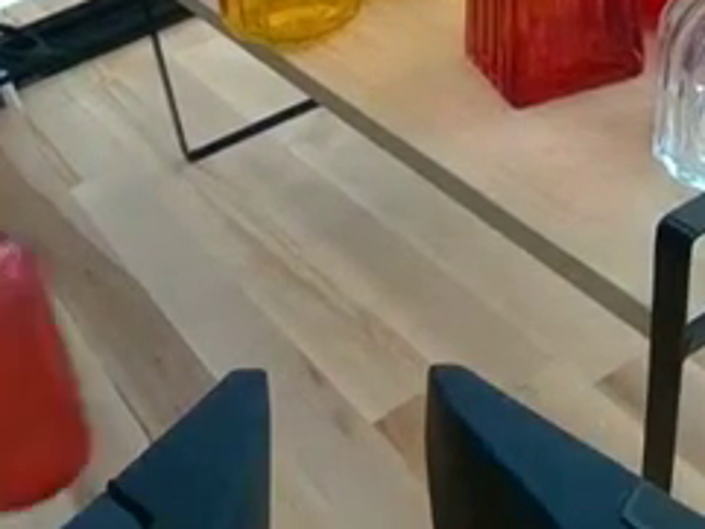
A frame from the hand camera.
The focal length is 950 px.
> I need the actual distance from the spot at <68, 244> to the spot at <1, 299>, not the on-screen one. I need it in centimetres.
~29.0 centimetres
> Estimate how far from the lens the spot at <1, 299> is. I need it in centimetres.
~29.8 centimetres
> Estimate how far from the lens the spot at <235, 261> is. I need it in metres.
~0.546 metres
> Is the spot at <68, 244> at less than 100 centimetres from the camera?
Yes
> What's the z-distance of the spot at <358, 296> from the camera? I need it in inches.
~20.1 inches
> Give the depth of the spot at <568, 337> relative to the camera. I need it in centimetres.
~46.9 centimetres
